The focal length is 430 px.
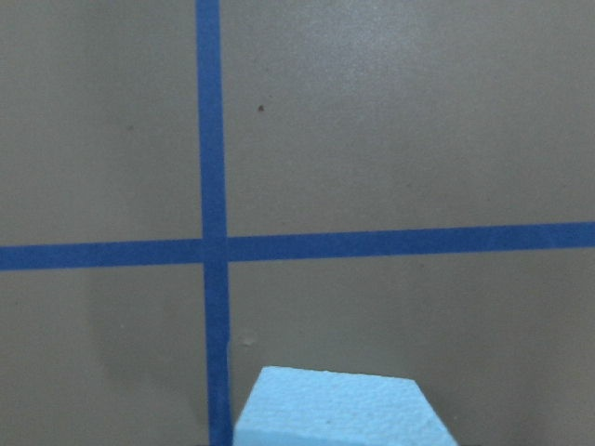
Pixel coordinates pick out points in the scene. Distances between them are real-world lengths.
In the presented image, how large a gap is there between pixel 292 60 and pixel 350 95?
1.09 inches

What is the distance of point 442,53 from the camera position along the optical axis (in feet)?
0.569

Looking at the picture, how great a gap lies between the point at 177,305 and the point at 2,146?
0.329ft

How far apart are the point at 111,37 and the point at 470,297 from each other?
0.182m

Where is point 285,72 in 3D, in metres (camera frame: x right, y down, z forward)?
(-0.005, -0.061, 0.176)

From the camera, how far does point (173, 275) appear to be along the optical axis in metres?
0.175

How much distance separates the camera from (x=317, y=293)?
172 millimetres

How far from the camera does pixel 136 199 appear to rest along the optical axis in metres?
0.177

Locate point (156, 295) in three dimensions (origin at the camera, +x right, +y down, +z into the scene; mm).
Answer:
(-58, 30, 175)

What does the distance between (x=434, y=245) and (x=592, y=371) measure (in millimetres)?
78

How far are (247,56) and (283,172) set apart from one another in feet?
0.165

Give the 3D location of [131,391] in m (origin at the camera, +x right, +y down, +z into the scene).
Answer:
(-0.068, 0.069, 0.174)

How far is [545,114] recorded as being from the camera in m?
0.171

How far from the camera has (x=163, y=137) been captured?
17.7 cm

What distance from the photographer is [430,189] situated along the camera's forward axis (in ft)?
0.564

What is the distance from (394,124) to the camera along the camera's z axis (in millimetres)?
173

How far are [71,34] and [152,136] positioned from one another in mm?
56

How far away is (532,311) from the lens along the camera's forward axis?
168mm
